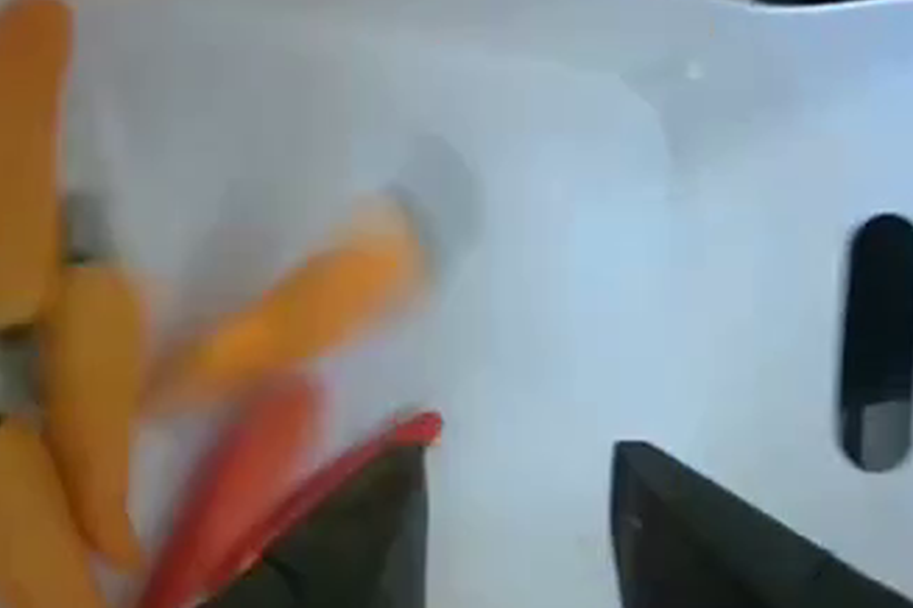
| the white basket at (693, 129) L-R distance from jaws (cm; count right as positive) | 5 |
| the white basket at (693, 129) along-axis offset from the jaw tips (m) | 0.13 |
